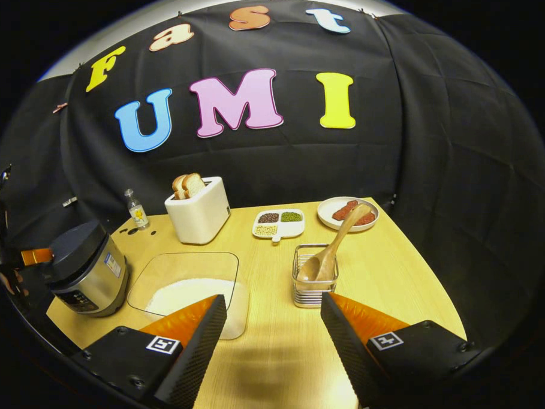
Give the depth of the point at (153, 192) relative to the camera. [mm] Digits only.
811

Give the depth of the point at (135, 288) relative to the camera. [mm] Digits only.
278

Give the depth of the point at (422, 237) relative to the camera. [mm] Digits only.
721

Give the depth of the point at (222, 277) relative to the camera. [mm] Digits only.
393

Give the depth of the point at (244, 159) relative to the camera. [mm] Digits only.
780

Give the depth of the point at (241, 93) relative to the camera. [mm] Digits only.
656

